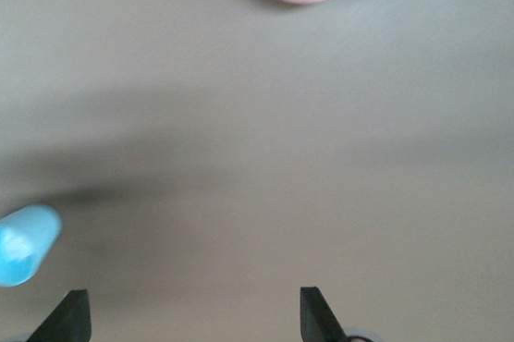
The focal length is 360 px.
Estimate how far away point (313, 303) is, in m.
0.131
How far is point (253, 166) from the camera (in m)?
0.447
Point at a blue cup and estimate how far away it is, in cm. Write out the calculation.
Location: (30, 241)
Edges: (3, 218), (32, 275)
Apparent size = √((32 − 3)² + (275 − 218)²) = 64 px
Physical size ≈ 7.1 cm
Depth = focal length × physical size / apparent size = 360 × 7.1 / 64 = 39.9 cm
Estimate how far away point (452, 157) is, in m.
0.432
